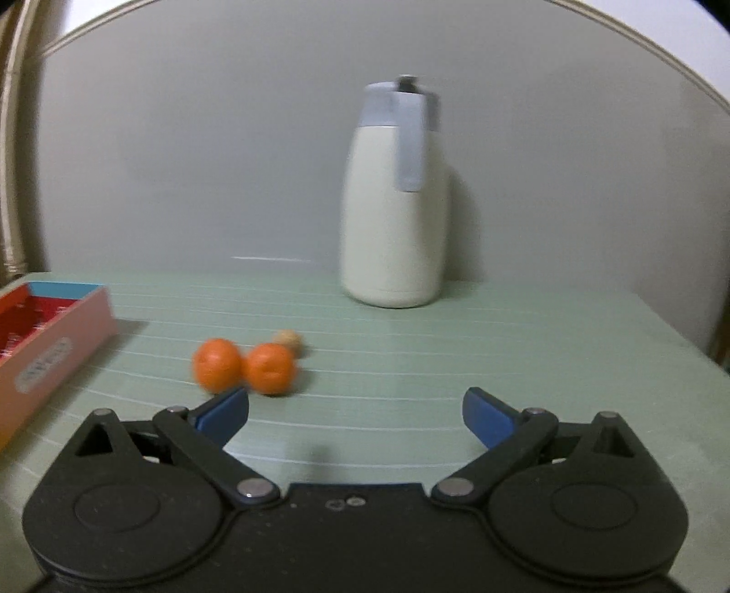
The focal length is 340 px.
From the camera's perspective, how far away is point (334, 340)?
0.339 meters

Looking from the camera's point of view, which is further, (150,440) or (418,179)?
(418,179)

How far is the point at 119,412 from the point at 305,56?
519 millimetres

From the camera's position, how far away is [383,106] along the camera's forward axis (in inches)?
13.08

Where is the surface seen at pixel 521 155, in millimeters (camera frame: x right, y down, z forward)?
(260, -244, 450)

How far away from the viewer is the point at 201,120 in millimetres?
450

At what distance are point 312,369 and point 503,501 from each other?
25.2 cm

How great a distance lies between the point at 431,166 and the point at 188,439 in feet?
1.191

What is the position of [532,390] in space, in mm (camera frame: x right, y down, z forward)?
(156, 71, 267)

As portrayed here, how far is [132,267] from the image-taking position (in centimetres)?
55.2

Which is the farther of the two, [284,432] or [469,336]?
[469,336]

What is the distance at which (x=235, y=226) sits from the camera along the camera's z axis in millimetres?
517

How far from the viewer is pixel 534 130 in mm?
432

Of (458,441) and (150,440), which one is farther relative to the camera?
(458,441)

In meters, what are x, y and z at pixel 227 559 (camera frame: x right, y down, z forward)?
(-0.019, 0.037, 0.038)

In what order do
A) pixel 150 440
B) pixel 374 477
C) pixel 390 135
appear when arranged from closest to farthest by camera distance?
pixel 150 440, pixel 374 477, pixel 390 135

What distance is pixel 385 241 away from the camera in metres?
0.380

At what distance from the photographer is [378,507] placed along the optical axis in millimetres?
52

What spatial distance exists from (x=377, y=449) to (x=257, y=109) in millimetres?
493

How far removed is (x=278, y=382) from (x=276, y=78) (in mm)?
452

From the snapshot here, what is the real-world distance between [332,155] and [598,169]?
18.05 inches

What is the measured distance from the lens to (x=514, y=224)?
1.620 ft

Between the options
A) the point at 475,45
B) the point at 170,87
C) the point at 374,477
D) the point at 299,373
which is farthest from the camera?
the point at 170,87
